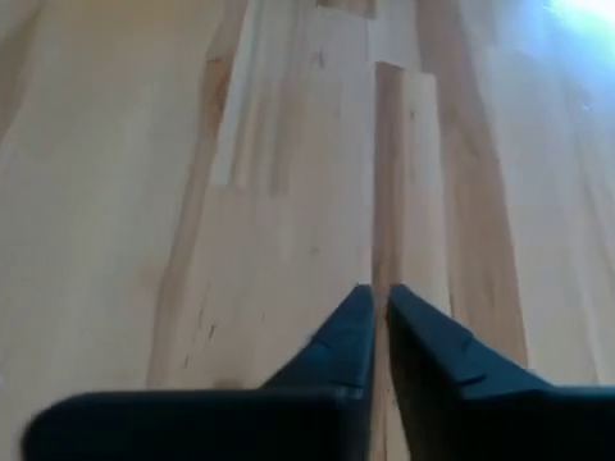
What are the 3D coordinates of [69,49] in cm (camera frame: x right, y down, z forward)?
(-12.6, -9.7, 23.4)

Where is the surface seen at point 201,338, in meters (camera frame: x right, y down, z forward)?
(-0.045, 0.047, 0.186)

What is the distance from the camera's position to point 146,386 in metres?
0.175

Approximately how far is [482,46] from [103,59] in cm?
25.6

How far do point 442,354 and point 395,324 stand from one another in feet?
0.069

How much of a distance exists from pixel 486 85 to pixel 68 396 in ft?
0.986

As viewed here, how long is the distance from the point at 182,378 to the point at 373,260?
10.5 centimetres

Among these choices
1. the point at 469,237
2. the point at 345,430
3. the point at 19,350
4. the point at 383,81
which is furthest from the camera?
the point at 383,81

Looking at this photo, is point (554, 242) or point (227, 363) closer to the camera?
point (227, 363)

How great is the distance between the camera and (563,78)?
1.007 ft

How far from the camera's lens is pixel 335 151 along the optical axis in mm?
239

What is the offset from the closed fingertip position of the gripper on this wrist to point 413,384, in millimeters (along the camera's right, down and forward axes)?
(-1, 10, -32)

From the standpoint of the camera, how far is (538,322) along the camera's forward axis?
21.8 centimetres

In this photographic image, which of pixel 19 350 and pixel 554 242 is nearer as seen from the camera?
pixel 19 350

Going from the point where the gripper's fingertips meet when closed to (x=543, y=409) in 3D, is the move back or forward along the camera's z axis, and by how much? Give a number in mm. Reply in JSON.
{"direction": "back", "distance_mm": 72}

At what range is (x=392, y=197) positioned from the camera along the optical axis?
23.3 centimetres

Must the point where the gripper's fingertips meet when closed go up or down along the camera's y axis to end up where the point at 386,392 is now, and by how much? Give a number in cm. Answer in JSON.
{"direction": "down", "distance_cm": 5.6}

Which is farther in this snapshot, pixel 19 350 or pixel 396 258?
pixel 396 258

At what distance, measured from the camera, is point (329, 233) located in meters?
0.217

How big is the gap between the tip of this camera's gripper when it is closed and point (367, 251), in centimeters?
11.0

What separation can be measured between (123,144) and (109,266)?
6.5cm

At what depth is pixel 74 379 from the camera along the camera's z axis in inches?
6.75

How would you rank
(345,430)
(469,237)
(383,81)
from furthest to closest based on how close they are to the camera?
(383,81) > (469,237) > (345,430)

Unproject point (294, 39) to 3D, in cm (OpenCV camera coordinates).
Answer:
(-0.8, -12.3, 26.9)

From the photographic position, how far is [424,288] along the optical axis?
0.214 metres

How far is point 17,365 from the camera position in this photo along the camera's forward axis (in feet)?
0.559

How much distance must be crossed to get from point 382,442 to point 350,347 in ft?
0.450
